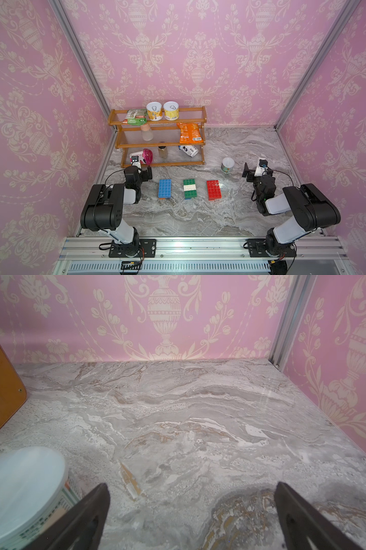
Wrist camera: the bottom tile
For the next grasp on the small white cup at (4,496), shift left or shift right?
left
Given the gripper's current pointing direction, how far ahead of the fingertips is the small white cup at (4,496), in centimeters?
1.2 centimeters
